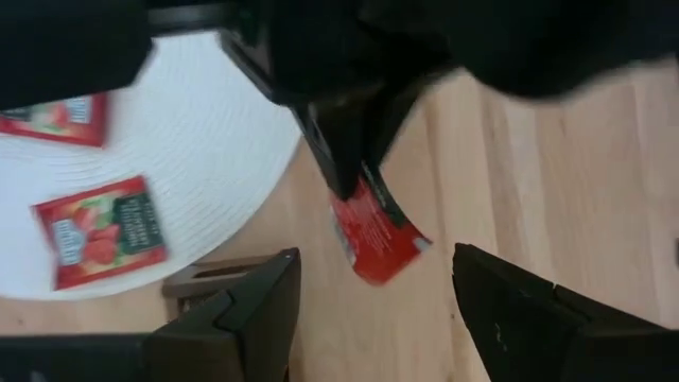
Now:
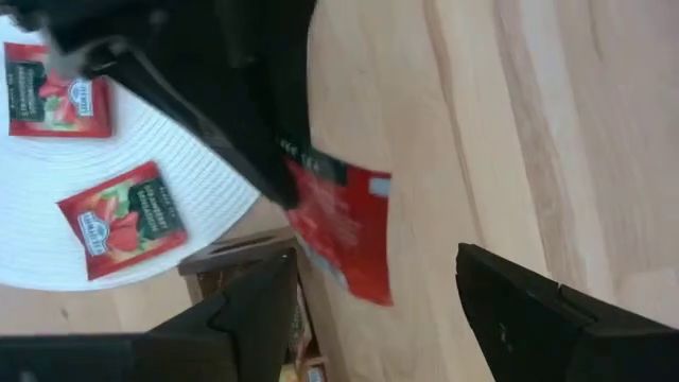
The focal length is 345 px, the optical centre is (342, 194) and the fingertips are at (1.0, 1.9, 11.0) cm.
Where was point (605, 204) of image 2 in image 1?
[558, 260]
